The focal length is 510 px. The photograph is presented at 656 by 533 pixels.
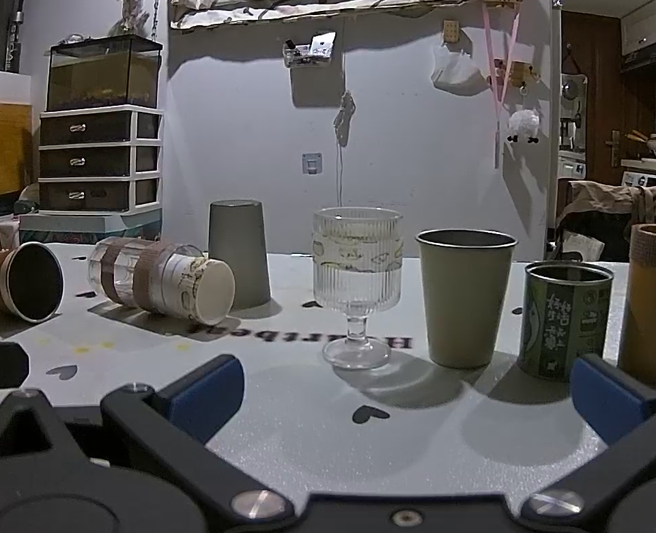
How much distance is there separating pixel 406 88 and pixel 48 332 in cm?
112.9

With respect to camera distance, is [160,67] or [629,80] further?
[629,80]

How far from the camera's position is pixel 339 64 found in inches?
52.53

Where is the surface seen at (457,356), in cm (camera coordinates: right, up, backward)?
(10.4, -7.4, -40.3)

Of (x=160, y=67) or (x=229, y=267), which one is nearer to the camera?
(x=229, y=267)

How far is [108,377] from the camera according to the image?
38.5 cm

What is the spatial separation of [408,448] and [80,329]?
0.37 meters

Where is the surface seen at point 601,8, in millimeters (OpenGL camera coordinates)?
(1771, 1724, -2714)

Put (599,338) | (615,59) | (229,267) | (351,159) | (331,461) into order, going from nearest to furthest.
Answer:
(331,461)
(599,338)
(229,267)
(351,159)
(615,59)

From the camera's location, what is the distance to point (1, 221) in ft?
4.20

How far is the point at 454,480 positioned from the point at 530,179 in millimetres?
1207

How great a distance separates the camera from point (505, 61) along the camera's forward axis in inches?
48.53

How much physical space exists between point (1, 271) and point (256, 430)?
348 millimetres

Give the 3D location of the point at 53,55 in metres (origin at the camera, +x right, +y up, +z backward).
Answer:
(-0.852, 0.601, -1.279)

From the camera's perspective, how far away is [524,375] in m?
0.38

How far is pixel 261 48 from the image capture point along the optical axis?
135.9 centimetres

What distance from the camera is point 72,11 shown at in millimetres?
1428

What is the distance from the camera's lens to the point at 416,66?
1298mm

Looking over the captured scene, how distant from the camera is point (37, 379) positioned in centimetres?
36.8

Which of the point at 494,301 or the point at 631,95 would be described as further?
the point at 631,95

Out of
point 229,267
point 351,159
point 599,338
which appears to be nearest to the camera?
point 599,338

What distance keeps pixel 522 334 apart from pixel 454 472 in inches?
6.59

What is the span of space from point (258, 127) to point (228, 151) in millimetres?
115
